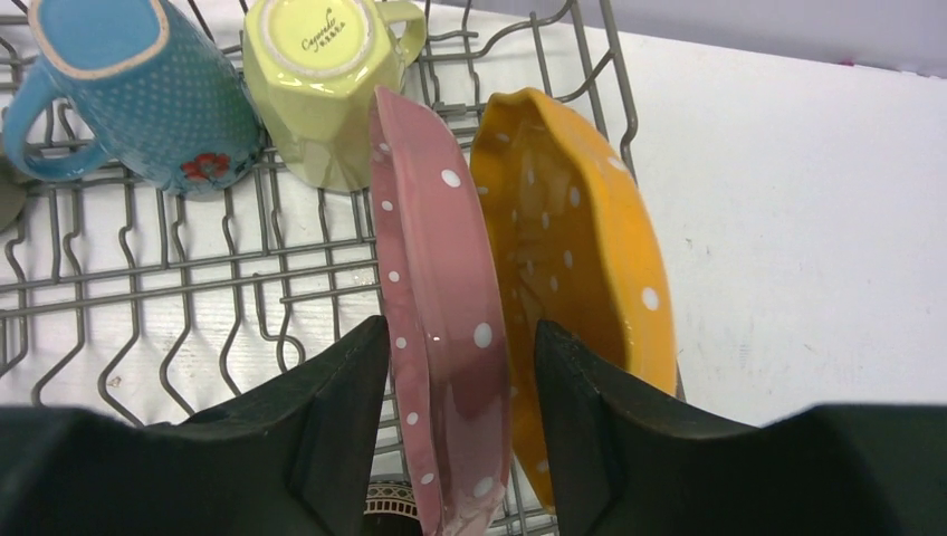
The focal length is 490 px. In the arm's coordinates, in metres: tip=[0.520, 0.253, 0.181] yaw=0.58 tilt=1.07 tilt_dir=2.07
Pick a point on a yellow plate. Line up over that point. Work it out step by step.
Yellow plate: at (600, 223)
Where the gripper would land: (460, 326)
Gap right in the picture: about 0.038 m
Gap up in the picture: about 0.029 m
Picture right, in the arm's axes = (cos(yaw), sin(yaw)) = (cos(0.58), sin(0.58)) = (0.836, 0.548)
Picture up, in the arm's axes = (-sin(yaw), cos(yaw)) = (-0.548, 0.836)
Move = gap right * picture right + gap up * picture up = 0.038 * (0.836, 0.548) + 0.029 * (-0.548, 0.836) = (0.016, 0.045) m
Target = tip + move = (0.520, 0.253) + (0.016, 0.045) = (0.536, 0.298) m
Distance to move = sqrt(0.016^2 + 0.045^2) = 0.048 m
Lined up already (within 0.02 m)? 0.048 >= 0.02, so no
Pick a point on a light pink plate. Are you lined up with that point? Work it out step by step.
Light pink plate: at (436, 259)
Where the gripper would land: (460, 326)
Gap right in the picture: about -0.009 m
Gap up in the picture: about 0.017 m
Picture right, in the arm's axes = (cos(yaw), sin(yaw)) = (cos(0.58), sin(0.58)) = (0.836, 0.548)
Picture up, in the arm's axes = (-sin(yaw), cos(yaw)) = (-0.548, 0.836)
Move = gap right * picture right + gap up * picture up = -0.009 * (0.836, 0.548) + 0.017 * (-0.548, 0.836) = (-0.017, 0.009) m
Target = tip + move = (0.520, 0.253) + (-0.017, 0.009) = (0.503, 0.262) m
Distance to move = sqrt((-0.017)^2 + 0.009^2) = 0.019 m
Lined up (within 0.02 m)? 0.019 < 0.02, so yes
